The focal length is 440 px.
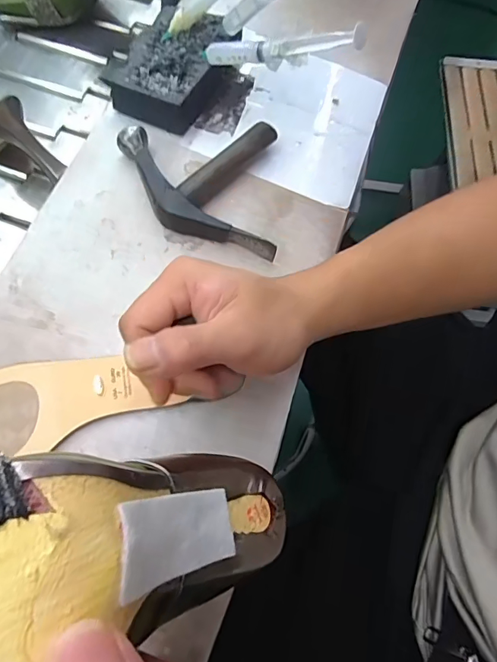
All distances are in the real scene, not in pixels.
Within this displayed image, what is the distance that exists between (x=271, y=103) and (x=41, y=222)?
0.824 ft

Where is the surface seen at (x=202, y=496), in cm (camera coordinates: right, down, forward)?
(-2.1, 7.3, 19.3)

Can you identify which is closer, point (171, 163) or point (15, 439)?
point (15, 439)

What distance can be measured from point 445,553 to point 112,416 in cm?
27.0

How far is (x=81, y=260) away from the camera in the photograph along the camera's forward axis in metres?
0.35

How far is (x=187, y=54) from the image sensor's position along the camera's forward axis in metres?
0.41

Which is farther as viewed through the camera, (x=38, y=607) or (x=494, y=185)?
(x=494, y=185)

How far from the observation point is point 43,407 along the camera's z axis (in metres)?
0.30

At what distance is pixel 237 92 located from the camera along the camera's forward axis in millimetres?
438

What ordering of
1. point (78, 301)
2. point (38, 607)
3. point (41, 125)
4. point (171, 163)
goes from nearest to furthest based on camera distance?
point (38, 607) < point (78, 301) < point (171, 163) < point (41, 125)

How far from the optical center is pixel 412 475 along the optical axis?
50.7 centimetres

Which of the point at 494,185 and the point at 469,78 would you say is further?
the point at 469,78

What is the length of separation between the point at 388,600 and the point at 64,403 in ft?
1.21

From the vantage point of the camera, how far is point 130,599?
13.0 centimetres

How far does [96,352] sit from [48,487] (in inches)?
8.35

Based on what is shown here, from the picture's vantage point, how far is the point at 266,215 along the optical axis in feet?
1.27

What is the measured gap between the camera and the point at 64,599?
112 millimetres

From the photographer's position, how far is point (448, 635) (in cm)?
34.2

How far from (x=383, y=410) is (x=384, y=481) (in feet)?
0.26

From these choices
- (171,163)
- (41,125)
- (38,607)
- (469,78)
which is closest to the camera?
(38,607)

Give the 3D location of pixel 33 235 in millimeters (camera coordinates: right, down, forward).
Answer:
(-181, -80, 353)

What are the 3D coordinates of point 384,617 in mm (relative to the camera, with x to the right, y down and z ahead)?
(128, 275, 436)

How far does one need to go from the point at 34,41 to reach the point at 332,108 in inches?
15.33
